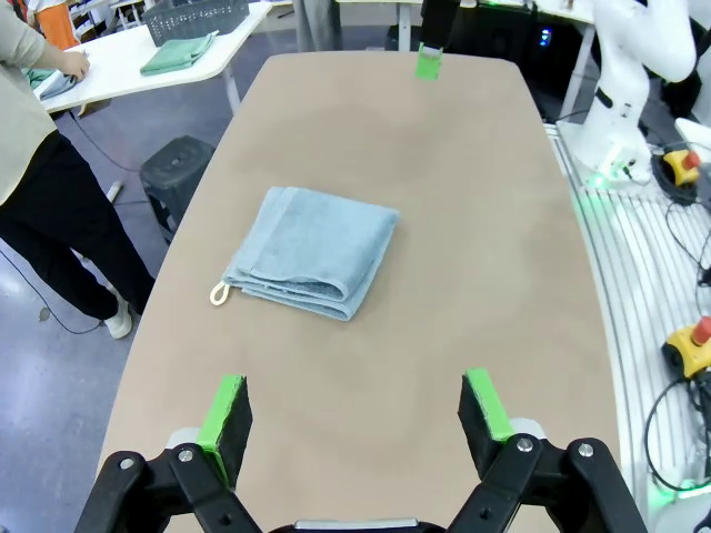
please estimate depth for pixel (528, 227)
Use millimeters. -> About 534 mm
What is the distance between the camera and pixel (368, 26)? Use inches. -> About 116.7 in
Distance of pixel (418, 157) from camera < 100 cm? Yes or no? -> Yes
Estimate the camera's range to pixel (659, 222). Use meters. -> About 0.709 m
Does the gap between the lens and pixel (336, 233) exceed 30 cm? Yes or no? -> Yes
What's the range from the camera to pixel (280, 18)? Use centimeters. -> About 317.8 cm
